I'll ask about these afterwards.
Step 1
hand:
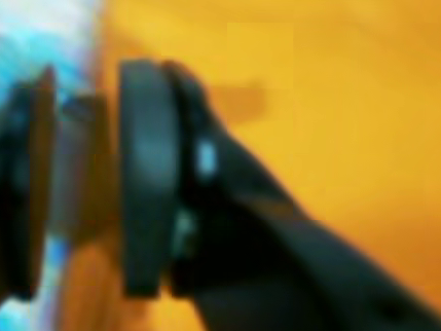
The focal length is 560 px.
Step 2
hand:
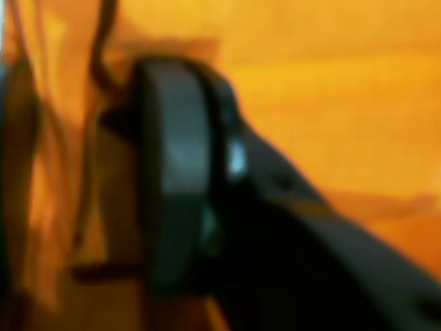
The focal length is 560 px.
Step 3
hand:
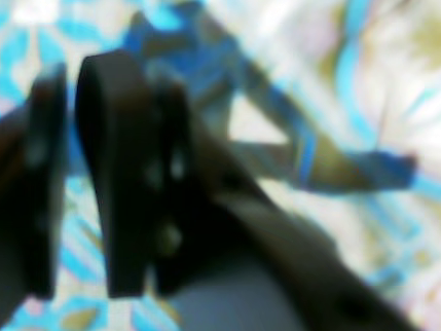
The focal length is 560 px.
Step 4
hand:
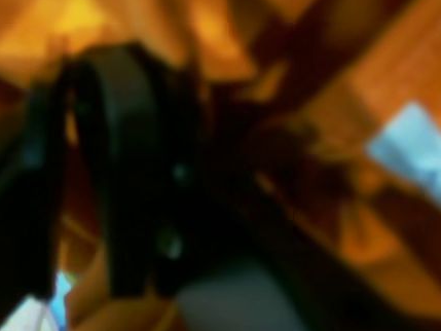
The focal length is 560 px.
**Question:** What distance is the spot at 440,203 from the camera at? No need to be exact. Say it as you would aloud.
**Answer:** Thirteen centimetres.

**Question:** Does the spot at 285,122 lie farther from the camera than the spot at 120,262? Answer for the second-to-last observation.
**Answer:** Yes.

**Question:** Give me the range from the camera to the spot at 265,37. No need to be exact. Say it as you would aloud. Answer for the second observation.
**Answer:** Twelve centimetres.

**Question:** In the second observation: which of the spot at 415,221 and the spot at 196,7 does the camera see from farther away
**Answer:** The spot at 415,221.

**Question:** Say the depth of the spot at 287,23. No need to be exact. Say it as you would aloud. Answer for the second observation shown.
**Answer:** Twelve centimetres.

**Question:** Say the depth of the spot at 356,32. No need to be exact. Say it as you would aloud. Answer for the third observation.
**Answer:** Fifteen centimetres.

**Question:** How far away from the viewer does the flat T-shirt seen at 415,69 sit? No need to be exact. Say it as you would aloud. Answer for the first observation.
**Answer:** Eighteen centimetres.

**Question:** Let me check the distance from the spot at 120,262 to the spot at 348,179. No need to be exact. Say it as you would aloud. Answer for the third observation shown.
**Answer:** Ten centimetres.

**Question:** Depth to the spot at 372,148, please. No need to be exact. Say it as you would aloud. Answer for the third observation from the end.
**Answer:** Thirteen centimetres.

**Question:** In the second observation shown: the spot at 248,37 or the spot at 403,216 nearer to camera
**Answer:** The spot at 248,37.

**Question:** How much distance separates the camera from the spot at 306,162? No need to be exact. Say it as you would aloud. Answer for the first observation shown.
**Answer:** Eighteen centimetres.

